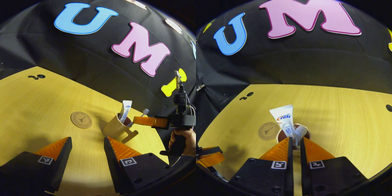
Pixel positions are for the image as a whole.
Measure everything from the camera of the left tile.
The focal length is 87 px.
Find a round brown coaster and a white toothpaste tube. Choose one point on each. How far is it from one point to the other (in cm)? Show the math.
Round brown coaster: at (81, 119), depth ≈ 32.5 cm
White toothpaste tube: at (126, 107), depth ≈ 29.8 cm
Gap across the image ≈ 17.4 cm
Depth gap = 32.5 − 29.8 = 2.7 cm
Total distance = √(gap across the image² + depth gap²) = √(17.4² + 2.7²) = 17.6 cm
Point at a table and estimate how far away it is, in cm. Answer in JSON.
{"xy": [19, 108], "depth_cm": 22.2}
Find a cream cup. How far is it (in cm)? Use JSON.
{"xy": [116, 128], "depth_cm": 27.2}
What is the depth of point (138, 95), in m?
0.590
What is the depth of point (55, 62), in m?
0.509
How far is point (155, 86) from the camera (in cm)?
51.2
